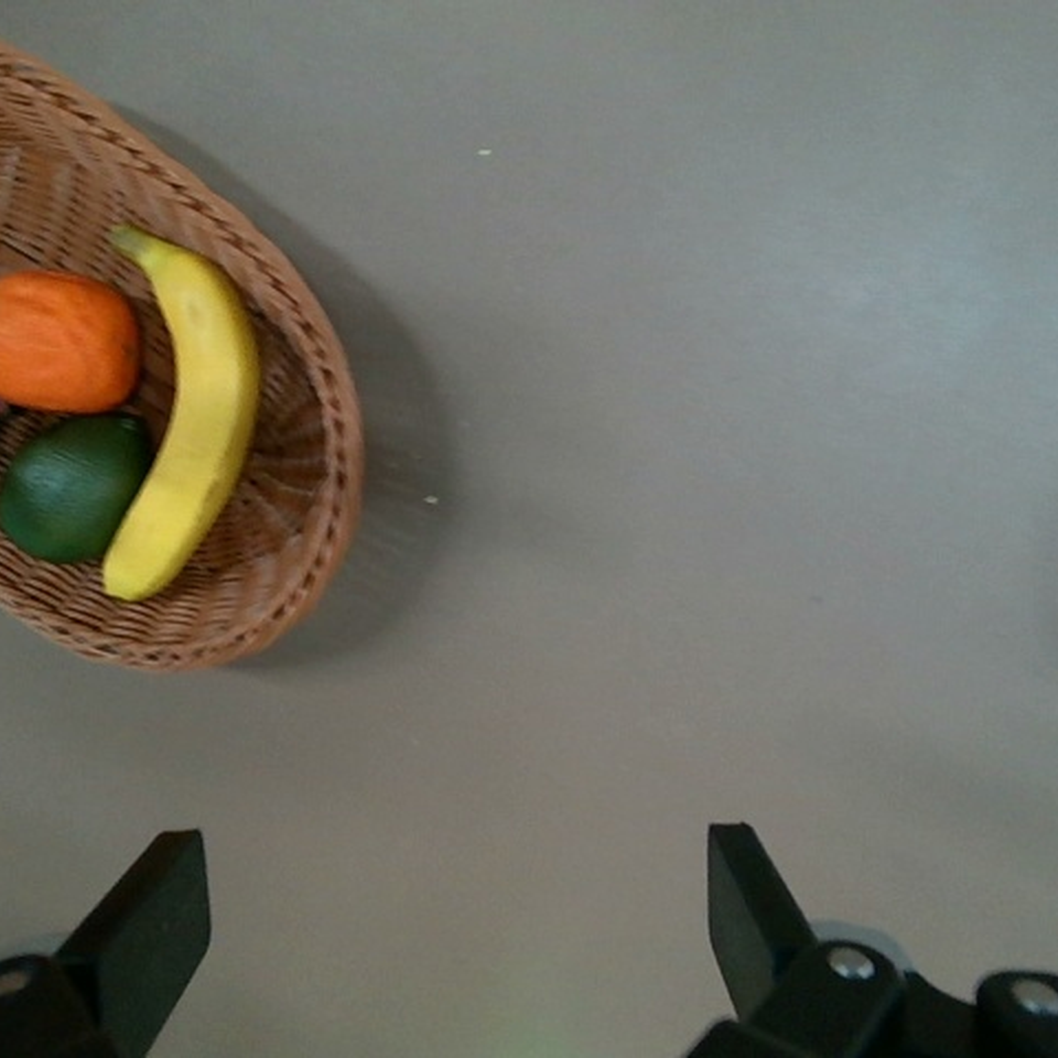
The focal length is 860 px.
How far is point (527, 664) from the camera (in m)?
0.487
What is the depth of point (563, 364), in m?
0.441
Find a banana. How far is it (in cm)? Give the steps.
Location: (188, 486)
Edge pixels: (179, 570), (186, 249)
Apparent size = √((186 - 179)² + (570 - 249)²) = 321 px
Real size ≈ 16.3 cm
Depth = focal length · real size / apparent size = 860 · 16.3 / 321 = 43.7 cm
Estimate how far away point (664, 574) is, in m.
0.463
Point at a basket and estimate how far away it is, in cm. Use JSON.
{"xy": [36, 166], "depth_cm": 43.7}
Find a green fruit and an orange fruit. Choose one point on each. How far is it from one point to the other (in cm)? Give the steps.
Green fruit: pixel (71, 483), depth ≈ 42.0 cm
Orange fruit: pixel (51, 331), depth ≈ 39.4 cm
Offset across the image ≈ 7.0 cm
Depth offset = 42.0 - 39.4 = 2.6 cm
Distance = √(offset across the image² + depth offset²) = √(7.0² + 2.6²) = 7.5 cm
